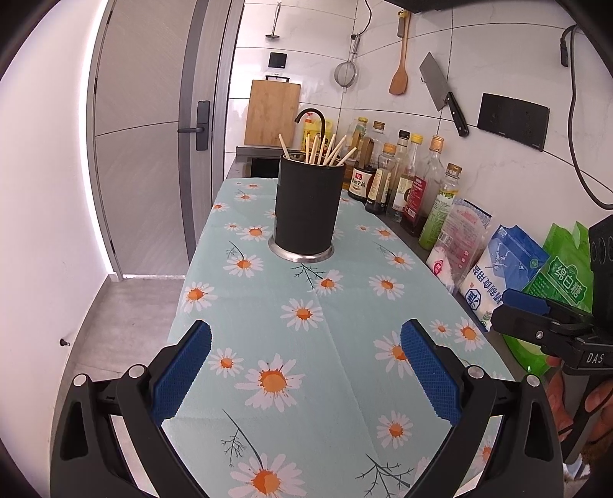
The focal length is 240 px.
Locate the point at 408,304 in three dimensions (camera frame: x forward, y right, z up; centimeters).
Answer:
(33.8, 15.6, -7.4)

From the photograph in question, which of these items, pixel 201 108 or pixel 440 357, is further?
pixel 201 108

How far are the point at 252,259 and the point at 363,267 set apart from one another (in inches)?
7.43

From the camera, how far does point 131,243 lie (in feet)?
4.211

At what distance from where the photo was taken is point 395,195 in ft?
1.924

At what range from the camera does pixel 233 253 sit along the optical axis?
0.391m

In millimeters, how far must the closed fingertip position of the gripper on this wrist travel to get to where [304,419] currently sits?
127

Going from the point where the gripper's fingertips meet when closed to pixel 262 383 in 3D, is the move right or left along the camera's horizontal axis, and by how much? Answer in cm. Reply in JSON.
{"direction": "left", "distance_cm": 4.5}

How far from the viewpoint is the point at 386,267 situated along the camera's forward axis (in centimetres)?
41.9

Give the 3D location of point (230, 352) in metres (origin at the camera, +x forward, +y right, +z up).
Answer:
(0.233, -0.084, -0.104)

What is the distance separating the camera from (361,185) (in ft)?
2.259

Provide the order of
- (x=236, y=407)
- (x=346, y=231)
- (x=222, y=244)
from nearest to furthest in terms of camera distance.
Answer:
(x=236, y=407) < (x=222, y=244) < (x=346, y=231)

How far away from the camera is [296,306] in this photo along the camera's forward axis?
0.310 m

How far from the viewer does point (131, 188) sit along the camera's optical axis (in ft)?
3.594

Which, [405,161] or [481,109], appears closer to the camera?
[481,109]

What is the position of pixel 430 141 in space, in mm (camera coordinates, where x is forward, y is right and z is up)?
(525, 330, 312)

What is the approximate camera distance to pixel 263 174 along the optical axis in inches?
45.48

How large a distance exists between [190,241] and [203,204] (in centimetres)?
27.9

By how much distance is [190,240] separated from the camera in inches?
55.17

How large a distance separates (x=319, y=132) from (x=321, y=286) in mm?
1013

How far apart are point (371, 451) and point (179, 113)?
1441 millimetres

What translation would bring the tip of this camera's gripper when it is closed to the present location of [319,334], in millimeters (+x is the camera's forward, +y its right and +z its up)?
(143, 14, -59)

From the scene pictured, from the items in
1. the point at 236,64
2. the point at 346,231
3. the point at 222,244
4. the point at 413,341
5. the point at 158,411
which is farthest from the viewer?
the point at 236,64

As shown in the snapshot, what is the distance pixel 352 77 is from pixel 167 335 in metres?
1.685

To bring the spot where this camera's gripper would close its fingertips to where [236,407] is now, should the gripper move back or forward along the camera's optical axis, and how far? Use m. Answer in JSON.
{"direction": "forward", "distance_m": 0.050}

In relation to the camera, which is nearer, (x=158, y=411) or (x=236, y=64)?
(x=158, y=411)

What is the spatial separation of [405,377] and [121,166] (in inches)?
62.55
